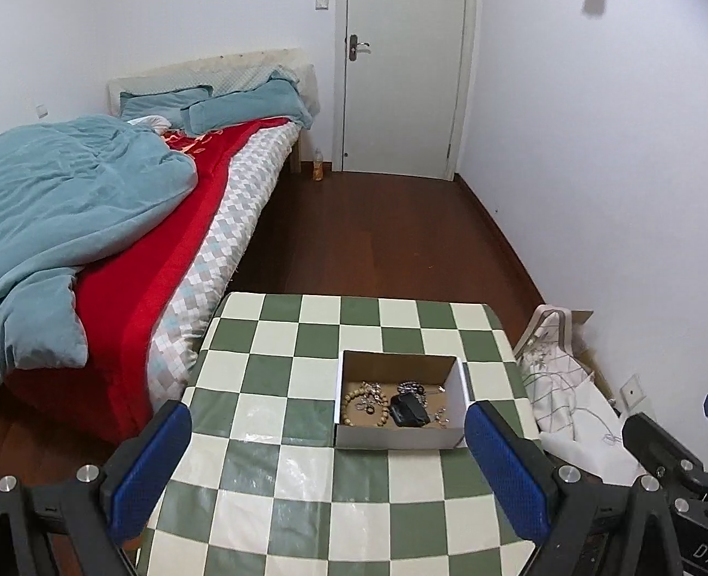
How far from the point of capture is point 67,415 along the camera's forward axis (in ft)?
1.775

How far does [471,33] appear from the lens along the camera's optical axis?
1.707 metres

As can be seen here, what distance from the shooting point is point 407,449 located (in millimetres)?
427

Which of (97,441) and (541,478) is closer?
(541,478)

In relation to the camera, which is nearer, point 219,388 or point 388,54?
point 219,388

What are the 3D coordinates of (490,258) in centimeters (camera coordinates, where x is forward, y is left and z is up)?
(167.4, -72.9, 15.9)

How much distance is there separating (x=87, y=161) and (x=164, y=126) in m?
1.075

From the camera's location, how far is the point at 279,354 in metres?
0.543

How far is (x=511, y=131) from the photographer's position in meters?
1.531

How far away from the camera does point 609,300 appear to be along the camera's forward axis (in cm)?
87.5

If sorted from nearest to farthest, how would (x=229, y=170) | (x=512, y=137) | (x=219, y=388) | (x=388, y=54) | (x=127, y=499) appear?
1. (x=127, y=499)
2. (x=219, y=388)
3. (x=229, y=170)
4. (x=512, y=137)
5. (x=388, y=54)

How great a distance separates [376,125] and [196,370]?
7.132ft

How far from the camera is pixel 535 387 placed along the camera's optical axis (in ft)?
2.693

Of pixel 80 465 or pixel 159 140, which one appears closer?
pixel 80 465

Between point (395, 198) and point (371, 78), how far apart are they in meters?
0.876

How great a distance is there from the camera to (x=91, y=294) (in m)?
0.522

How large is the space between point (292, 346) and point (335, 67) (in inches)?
81.96

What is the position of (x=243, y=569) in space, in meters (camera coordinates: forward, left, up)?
(0.275, 0.124, -0.333)

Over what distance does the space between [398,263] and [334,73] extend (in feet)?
4.674

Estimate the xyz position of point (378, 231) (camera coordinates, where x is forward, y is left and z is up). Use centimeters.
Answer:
(177.0, -13.1, 30.4)

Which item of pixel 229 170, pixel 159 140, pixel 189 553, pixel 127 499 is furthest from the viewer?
pixel 229 170

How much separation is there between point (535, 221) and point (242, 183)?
1.266m

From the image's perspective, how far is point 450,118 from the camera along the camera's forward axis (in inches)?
84.15
